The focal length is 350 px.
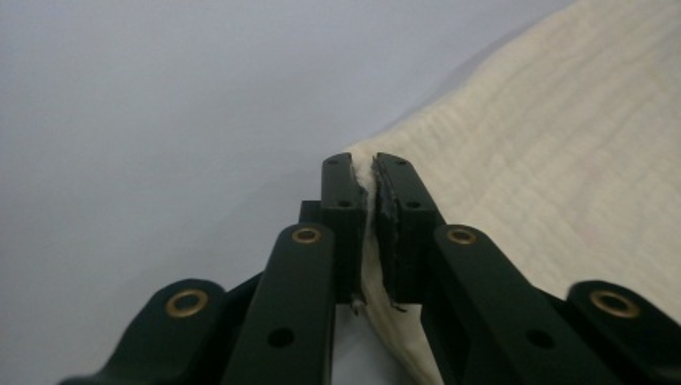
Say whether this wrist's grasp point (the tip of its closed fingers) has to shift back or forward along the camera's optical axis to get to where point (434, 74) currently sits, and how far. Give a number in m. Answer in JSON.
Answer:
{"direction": "forward", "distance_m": 0.038}

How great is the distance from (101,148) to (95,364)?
0.218 ft

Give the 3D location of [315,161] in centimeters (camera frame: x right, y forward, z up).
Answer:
(-0.9, 12.1, 1.1)

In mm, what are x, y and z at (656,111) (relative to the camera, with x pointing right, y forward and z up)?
(135, 149, 35)

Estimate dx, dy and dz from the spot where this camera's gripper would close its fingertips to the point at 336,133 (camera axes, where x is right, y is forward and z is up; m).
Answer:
(-0.006, 0.019, 0.017)

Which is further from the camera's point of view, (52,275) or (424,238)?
(52,275)

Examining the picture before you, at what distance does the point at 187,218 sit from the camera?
0.108m

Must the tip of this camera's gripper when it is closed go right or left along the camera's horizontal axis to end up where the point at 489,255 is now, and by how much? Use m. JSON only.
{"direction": "right", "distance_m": 0.024}

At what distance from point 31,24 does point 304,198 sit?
5.00 inches

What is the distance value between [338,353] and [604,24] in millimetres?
198

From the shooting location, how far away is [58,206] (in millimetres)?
104

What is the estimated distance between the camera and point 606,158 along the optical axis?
127mm

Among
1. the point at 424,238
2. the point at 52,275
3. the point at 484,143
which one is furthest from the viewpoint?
the point at 484,143

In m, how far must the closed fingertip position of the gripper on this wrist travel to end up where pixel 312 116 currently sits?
0.035

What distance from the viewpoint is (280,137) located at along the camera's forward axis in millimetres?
124

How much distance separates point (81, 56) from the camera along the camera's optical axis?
0.425 feet

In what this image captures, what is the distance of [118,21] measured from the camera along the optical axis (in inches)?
5.49

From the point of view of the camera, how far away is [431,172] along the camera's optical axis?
111 mm

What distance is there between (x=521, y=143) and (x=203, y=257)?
4.50 inches

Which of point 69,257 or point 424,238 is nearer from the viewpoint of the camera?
point 424,238

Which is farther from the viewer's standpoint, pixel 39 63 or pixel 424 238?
pixel 39 63

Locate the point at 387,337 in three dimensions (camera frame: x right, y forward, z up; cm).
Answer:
(1.2, 8.9, -3.7)

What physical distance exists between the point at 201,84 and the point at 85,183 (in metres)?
0.052

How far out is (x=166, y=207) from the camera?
0.108 metres

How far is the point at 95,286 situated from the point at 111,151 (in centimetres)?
4.4

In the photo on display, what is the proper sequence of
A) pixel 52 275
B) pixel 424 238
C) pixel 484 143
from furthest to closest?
pixel 484 143
pixel 52 275
pixel 424 238

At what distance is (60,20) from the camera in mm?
136
